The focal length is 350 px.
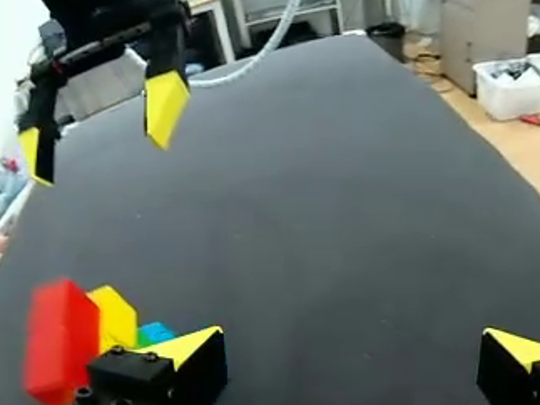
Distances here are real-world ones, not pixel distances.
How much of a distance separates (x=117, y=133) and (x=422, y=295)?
56.3 cm

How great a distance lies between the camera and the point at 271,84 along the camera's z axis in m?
0.55

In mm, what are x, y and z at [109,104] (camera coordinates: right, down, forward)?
(-1538, -884, 2970)

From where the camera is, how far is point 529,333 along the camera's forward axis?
0.18 m

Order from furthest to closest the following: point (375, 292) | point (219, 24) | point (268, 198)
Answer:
point (219, 24), point (268, 198), point (375, 292)

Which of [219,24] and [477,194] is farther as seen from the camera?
[219,24]

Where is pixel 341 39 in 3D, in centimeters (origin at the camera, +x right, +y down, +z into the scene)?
(13.3, -33.4, 65.4)

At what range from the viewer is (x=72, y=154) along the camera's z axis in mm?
595

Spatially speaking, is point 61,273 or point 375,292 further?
point 61,273

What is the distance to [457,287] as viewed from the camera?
223 mm

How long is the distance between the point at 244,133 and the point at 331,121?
114 millimetres

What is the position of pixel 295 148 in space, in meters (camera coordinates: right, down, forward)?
(0.028, -0.062, 0.401)

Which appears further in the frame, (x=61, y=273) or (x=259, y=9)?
(x=259, y=9)

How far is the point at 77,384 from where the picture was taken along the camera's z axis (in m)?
0.13

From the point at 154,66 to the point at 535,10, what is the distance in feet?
7.62

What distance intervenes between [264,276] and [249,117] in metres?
0.27

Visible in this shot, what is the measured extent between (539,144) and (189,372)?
1833 mm

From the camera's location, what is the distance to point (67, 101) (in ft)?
9.40

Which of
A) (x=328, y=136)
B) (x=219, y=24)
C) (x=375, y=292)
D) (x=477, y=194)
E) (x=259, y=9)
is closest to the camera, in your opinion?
(x=375, y=292)

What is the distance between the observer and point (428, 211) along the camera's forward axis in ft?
0.92

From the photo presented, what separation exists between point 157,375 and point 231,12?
267.1 centimetres

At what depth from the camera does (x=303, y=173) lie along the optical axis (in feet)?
1.19

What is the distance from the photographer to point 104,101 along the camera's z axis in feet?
9.67
